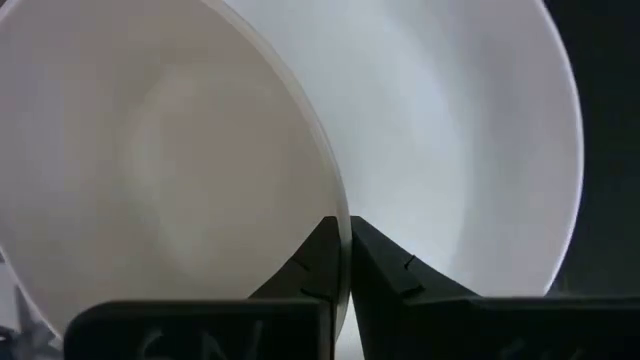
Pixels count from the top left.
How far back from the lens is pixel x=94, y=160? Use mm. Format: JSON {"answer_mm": 150}
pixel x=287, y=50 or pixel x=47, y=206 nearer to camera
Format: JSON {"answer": "pixel x=47, y=206"}
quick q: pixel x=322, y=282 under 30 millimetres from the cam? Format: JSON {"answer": false}
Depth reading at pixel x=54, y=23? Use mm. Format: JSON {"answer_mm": 115}
